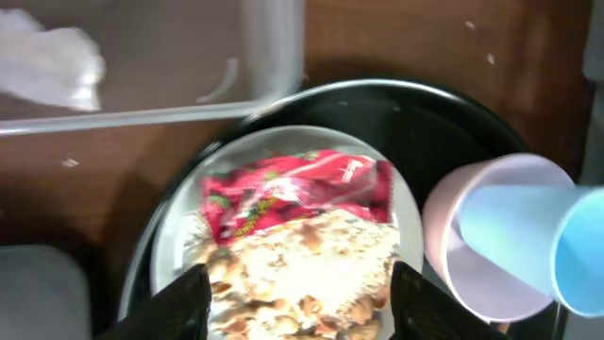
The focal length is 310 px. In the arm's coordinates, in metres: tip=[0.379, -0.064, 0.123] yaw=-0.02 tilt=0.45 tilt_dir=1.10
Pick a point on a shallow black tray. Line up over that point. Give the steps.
Shallow black tray: pixel (432, 130)
Going straight down, the gripper lands at: (267, 215)
Offset right in the image: about 0.136 m
Offset up in the image: about 0.059 m
Image right, in the arm's axes = (cos(yaw), sin(yaw)) = (cos(-0.02), sin(-0.02)) = (1.000, -0.020)
Image up, in the arm's axes = (-sin(yaw), cos(yaw)) = (0.020, 1.000)
Move = offset right * image right + offset up * image up = 0.136 * (1.000, -0.020) + 0.059 * (0.020, 1.000) = (0.137, 0.056) m
New position = tip + move = (0.379, -0.064) + (0.137, 0.056) = (0.516, -0.008) m
Length of the move = sqrt(0.137^2 + 0.056^2) = 0.148 m
Lined up before moving (within 0.02 m)? 0.148 >= 0.02, so no
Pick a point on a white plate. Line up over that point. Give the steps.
White plate: pixel (294, 140)
Going straight down, the gripper lands at: (267, 215)
Offset right in the image: about 0.019 m
Offset up in the image: about 0.048 m
Image right, in the arm's axes = (cos(yaw), sin(yaw)) = (cos(-0.02), sin(-0.02)) = (1.000, -0.020)
Image up, in the arm's axes = (-sin(yaw), cos(yaw)) = (0.020, 1.000)
Move = offset right * image right + offset up * image up = 0.019 * (1.000, -0.020) + 0.048 * (0.020, 1.000) = (0.020, 0.048) m
New position = tip + move = (0.379, -0.064) + (0.020, 0.048) = (0.399, -0.016) m
Length of the move = sqrt(0.020^2 + 0.048^2) = 0.052 m
Lined up before moving (within 0.02 m)? 0.052 >= 0.02, so no
